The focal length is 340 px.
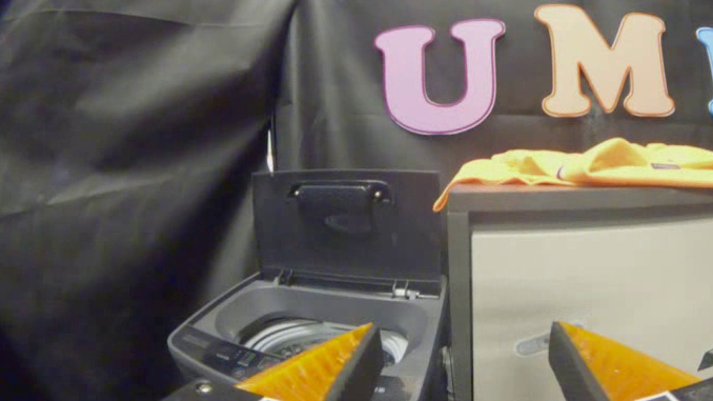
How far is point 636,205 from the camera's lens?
0.565ft

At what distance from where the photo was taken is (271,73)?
77.9 centimetres

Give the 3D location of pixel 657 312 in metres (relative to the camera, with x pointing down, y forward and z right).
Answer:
(0.108, 0.177, 0.221)

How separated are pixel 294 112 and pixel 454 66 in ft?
1.288

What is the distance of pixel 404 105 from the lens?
2.514 feet

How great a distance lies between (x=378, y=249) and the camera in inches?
22.86

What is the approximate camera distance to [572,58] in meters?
0.589

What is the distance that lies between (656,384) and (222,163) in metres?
0.786

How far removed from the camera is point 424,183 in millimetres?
533

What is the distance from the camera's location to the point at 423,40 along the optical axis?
71.6 cm

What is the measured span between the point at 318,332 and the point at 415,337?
209mm

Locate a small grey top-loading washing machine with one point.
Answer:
(293, 343)

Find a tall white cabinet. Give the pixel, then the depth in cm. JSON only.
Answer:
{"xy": [634, 320], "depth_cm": 18.5}

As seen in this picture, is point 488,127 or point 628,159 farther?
point 488,127

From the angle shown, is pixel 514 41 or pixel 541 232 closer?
pixel 541 232

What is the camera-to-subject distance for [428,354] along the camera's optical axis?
0.383m

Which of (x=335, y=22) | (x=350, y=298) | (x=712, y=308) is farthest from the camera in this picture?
(x=335, y=22)

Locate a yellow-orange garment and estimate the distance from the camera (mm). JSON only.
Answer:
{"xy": [619, 165], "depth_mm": 195}

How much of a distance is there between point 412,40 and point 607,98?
0.481 m

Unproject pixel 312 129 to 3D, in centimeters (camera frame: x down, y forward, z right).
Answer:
(-19.1, 82.6, -11.3)
